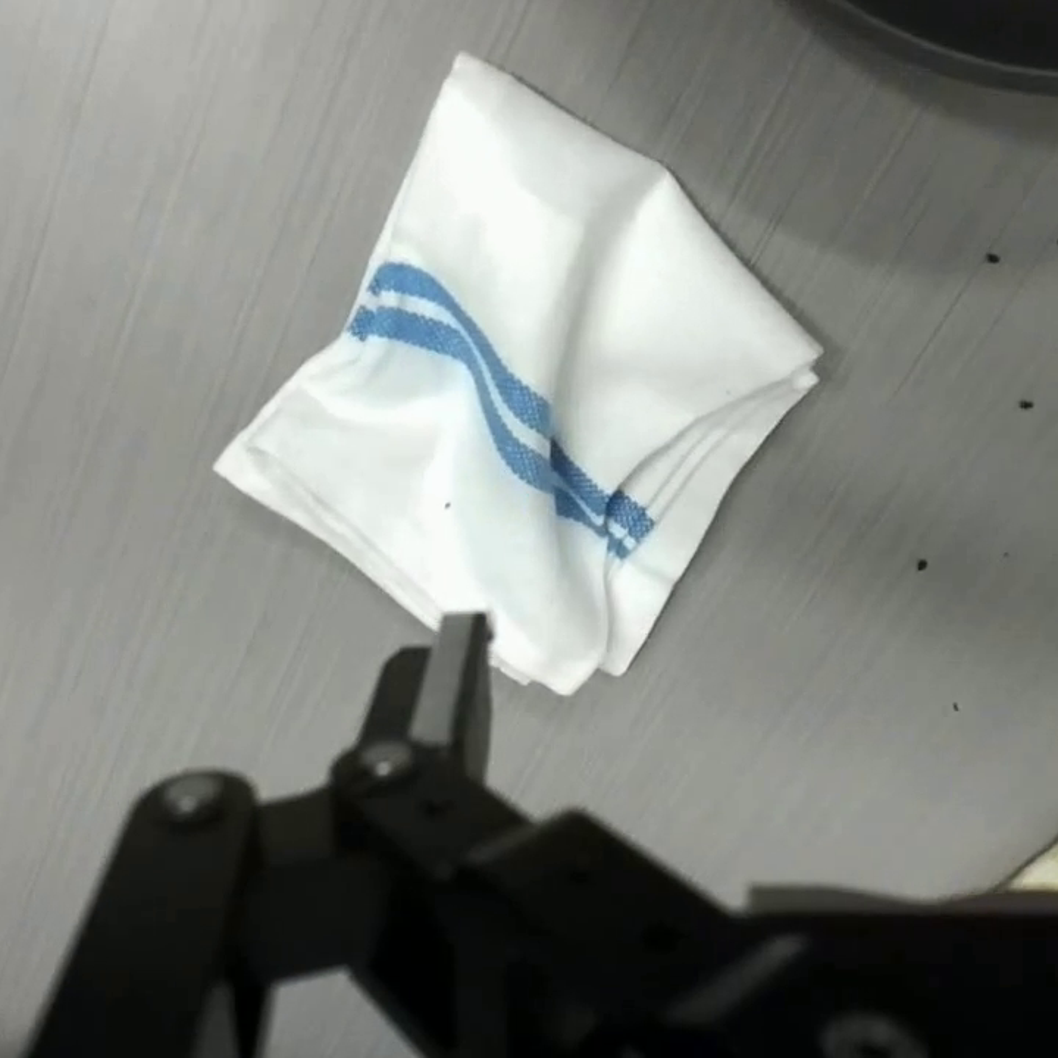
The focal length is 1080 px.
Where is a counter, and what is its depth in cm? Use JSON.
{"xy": [5, 516], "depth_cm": 36.4}
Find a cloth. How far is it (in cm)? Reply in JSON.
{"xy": [532, 384], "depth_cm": 32.1}
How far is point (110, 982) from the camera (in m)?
0.083
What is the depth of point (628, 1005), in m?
0.080
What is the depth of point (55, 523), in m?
0.367
